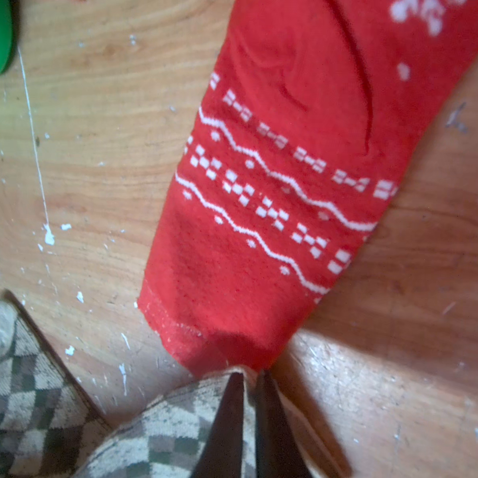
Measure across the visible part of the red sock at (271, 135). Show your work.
Real size: about 7.8 cm
Opposite edges: (205, 94), (386, 206)
Size in the image = sqrt((386 - 205)^2 + (206 - 94)^2) = 213 px
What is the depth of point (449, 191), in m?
0.09
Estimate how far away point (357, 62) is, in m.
0.08
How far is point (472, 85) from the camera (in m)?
0.08
